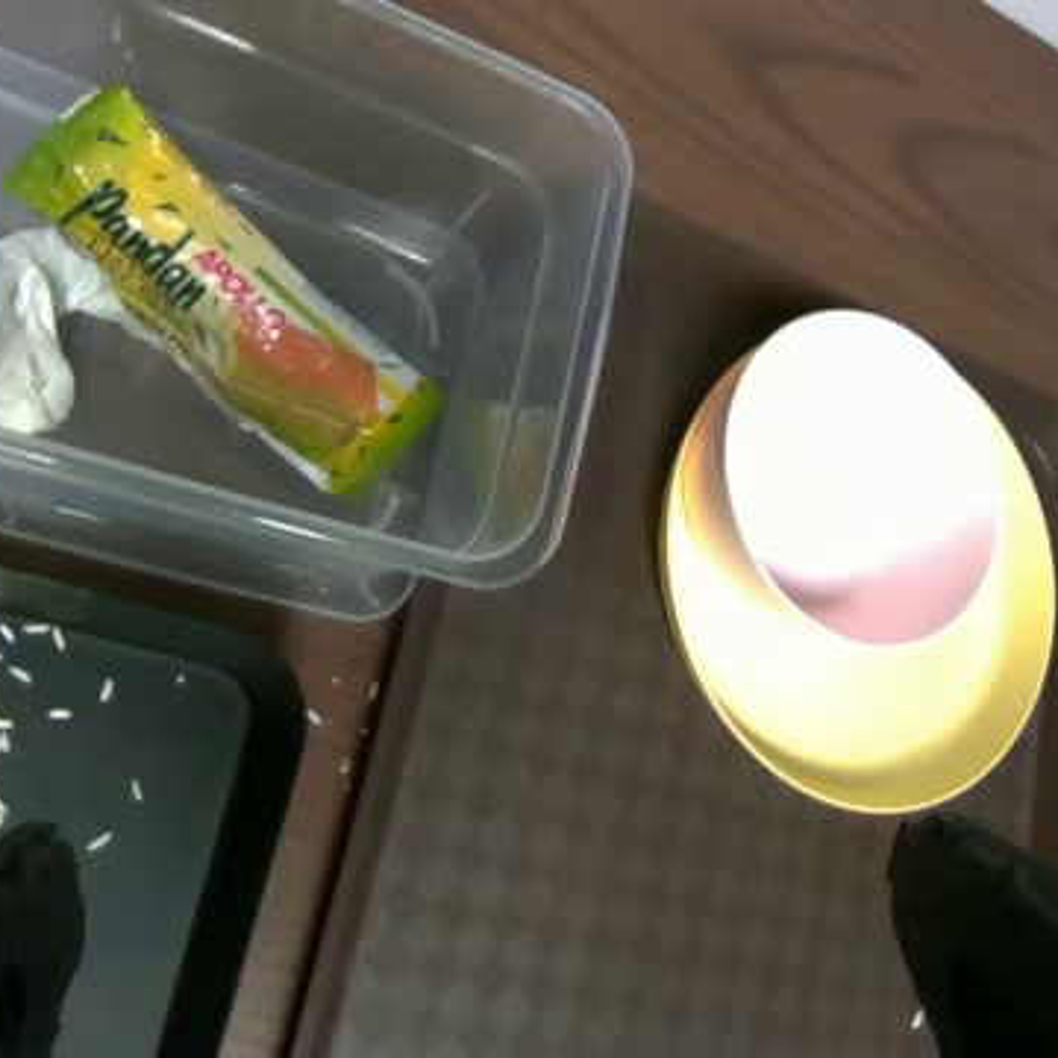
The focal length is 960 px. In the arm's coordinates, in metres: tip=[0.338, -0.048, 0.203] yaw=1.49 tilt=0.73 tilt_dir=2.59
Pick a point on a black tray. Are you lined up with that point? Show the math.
Black tray: pixel (195, 733)
Where the gripper would land if it went straight down: (212, 757)
Error right in the picture ≈ -0.006 m
Error up in the picture ≈ 0.008 m
Picture right, in the arm's axes = (cos(yaw), sin(yaw)) = (cos(1.49), sin(1.49)) = (0.081, 0.997)
Picture up, in the arm's axes = (-sin(yaw), cos(yaw)) = (-0.997, 0.081)
Move = error right × picture right + error up × picture up = -0.006 × (0.081, 0.997) + 0.008 × (-0.997, 0.081) = (-0.008, -0.005) m
Target = tip + move = (0.338, -0.048) + (-0.008, -0.005) = (0.330, -0.053) m
Distance to move = √((-0.008)² + (-0.005)²) = 0.009 m
Lined up (within 0.02 m)? 0.009 < 0.02, so yes
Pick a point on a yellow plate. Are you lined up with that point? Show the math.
Yellow plate: pixel (874, 721)
Where the gripper would land if it went straight down: (212, 757)
Error right in the picture ≈ 0.249 m
Error up in the picture ≈ 0.012 m
Picture right, in the arm's axes = (cos(yaw), sin(yaw)) = (cos(1.49), sin(1.49)) = (0.081, 0.997)
Picture up, in the arm's axes = (-sin(yaw), cos(yaw)) = (-0.997, 0.081)
Move = error right × picture right + error up × picture up = 0.249 × (0.081, 0.997) + 0.012 × (-0.997, 0.081) = (0.008, 0.249) m
Target = tip + move = (0.338, -0.048) + (0.008, 0.249) = (0.346, 0.201) m
Distance to move = √(0.008² + 0.249²) = 0.249 m
Lined up (within 0.02 m)? 0.249 ≥ 0.02, so no
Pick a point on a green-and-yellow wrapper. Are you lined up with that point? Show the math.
Green-and-yellow wrapper: pixel (286, 362)
Where the gripper would land if it went straight down: (212, 757)
Error right in the picture ≈ 0.013 m
Error up in the picture ≈ 0.120 m
Picture right, in the arm's axes = (cos(yaw), sin(yaw)) = (cos(1.49), sin(1.49)) = (0.081, 0.997)
Picture up, in the arm's axes = (-sin(yaw), cos(yaw)) = (-0.997, 0.081)
Move = error right × picture right + error up × picture up = 0.013 × (0.081, 0.997) + 0.120 × (-0.997, 0.081) = (-0.119, 0.023) m
Target = tip + move = (0.338, -0.048) + (-0.119, 0.023) = (0.219, -0.025) m
Distance to move = √((-0.119)² + 0.023²) = 0.121 m
Lined up (within 0.02 m)? 0.121 ≥ 0.02, so no
